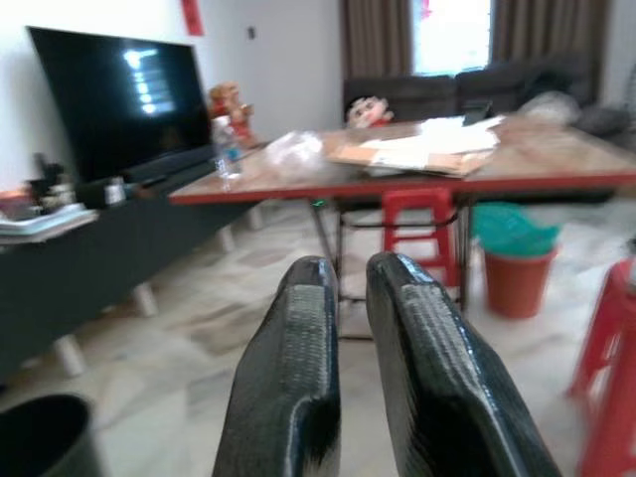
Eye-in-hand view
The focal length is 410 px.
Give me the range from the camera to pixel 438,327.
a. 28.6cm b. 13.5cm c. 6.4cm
c.
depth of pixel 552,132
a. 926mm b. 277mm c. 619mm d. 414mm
a.
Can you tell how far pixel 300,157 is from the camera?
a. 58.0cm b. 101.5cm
b.
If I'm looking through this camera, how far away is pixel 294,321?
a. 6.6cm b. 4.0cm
a.
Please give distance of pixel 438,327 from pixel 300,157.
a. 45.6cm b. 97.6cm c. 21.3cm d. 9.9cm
b.
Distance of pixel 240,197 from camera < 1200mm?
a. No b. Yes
b.
